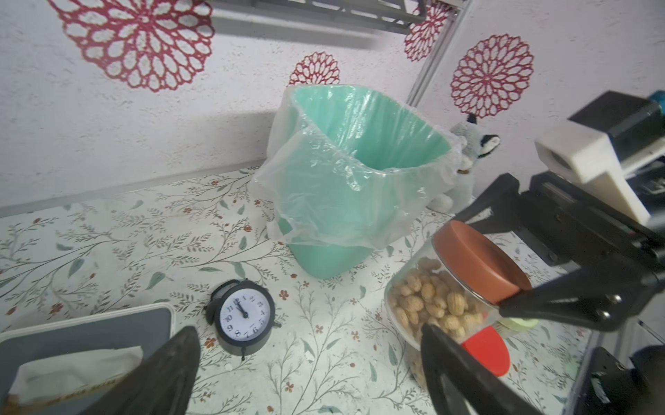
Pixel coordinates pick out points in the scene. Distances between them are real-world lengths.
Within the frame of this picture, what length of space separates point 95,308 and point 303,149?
0.363 metres

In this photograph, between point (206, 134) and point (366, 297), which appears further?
point (206, 134)

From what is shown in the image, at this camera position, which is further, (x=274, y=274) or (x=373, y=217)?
(x=274, y=274)

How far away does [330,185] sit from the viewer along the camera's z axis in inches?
10.30

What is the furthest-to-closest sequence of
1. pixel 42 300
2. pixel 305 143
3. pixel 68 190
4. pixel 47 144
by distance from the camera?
pixel 68 190 → pixel 47 144 → pixel 42 300 → pixel 305 143

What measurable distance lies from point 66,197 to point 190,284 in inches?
11.62

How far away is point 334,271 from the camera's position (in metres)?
0.418

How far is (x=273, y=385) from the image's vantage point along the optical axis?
317mm

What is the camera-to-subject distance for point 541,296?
6.82 inches

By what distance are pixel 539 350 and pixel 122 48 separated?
0.871 meters

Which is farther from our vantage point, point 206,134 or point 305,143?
point 206,134

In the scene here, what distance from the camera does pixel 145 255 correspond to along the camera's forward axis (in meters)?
0.393

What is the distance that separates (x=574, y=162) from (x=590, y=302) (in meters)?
0.102

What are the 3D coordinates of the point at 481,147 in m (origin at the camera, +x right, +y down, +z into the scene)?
(0.383, -0.125, 0.536)

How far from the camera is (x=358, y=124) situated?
0.450 metres

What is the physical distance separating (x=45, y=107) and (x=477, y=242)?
587 mm

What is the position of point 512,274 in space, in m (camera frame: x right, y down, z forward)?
(0.163, 0.054, 0.193)

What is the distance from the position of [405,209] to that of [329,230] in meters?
0.099

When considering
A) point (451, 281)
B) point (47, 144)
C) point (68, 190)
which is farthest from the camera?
point (68, 190)

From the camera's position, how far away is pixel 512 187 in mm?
230

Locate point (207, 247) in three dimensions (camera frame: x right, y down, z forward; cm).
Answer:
(-19.9, 7.2, 42.8)

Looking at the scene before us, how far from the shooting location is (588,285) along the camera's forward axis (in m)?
0.165

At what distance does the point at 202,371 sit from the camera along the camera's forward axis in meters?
0.310
